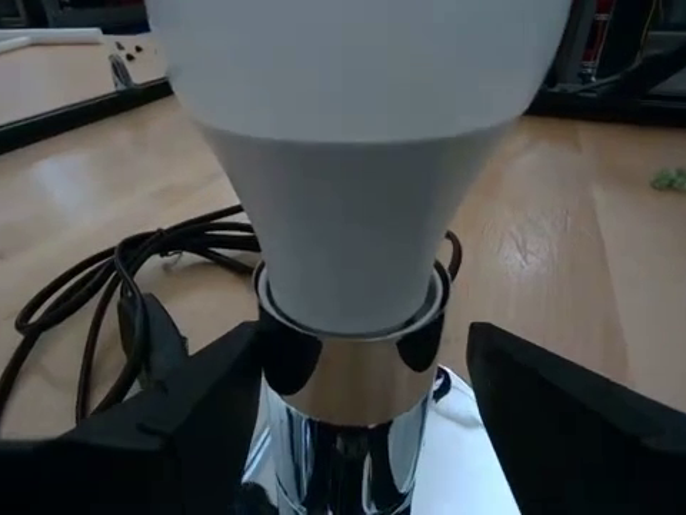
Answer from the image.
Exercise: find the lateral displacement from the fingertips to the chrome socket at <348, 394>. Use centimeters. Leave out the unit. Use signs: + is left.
0.5
